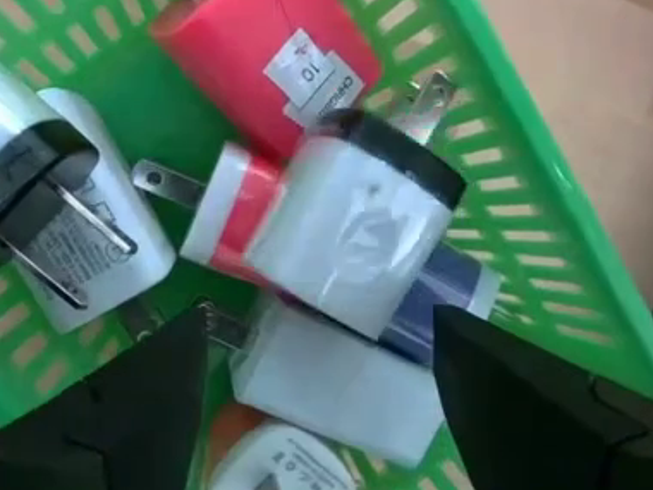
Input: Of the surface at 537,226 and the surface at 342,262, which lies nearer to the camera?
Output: The surface at 342,262
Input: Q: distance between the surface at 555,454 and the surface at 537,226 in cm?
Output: Approximately 6.6 cm
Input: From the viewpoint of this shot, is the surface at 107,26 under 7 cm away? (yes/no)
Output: No
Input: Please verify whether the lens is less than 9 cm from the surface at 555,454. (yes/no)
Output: Yes
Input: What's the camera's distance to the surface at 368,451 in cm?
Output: Approximately 13.0 cm
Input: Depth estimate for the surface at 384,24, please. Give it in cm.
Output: Approximately 12.1 cm
